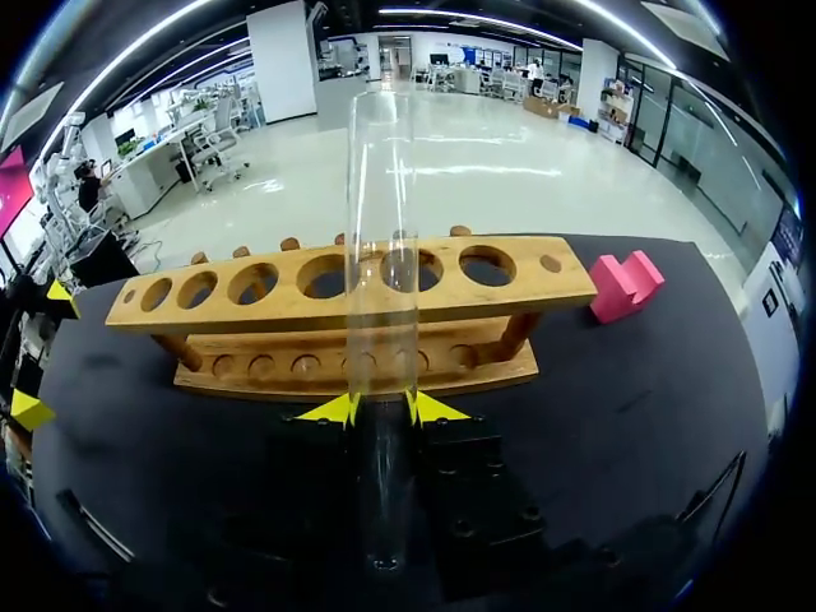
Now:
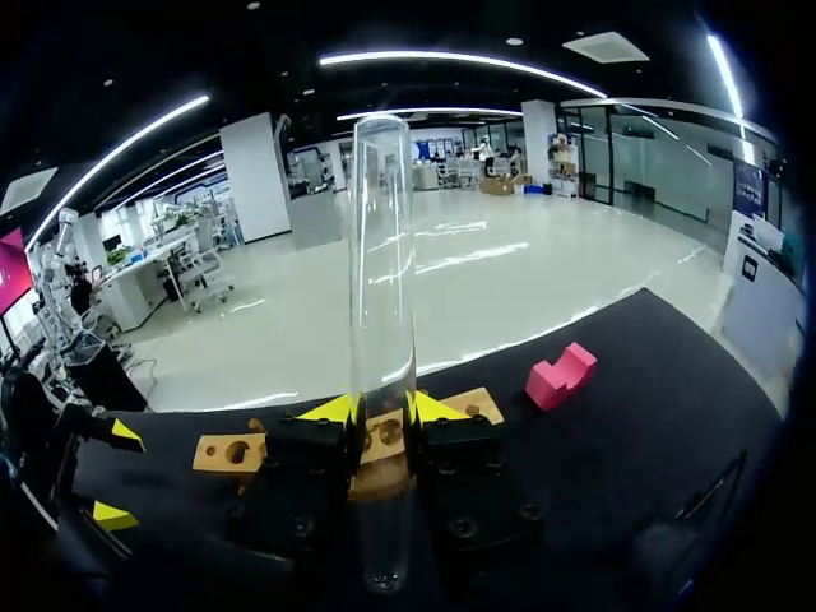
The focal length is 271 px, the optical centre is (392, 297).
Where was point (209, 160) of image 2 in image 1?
[234, 46]
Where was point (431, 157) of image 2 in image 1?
[476, 64]
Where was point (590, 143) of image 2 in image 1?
[647, 103]
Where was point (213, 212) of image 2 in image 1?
[234, 95]
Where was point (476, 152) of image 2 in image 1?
[525, 70]
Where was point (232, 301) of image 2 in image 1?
[247, 179]
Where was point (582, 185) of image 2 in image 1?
[629, 136]
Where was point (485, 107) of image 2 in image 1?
[542, 31]
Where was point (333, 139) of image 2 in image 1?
[372, 31]
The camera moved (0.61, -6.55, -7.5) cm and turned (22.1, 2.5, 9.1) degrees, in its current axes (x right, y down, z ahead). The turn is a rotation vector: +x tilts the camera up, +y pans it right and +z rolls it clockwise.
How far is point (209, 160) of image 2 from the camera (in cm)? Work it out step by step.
Same point in image 1: (234, 46)
Lens distortion: too large to triangulate
Depth by eye ≈ 443.9 cm
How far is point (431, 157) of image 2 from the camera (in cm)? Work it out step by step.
Same point in image 1: (476, 64)
Lens distortion: too large to triangulate
Depth by eye ≈ 595.1 cm
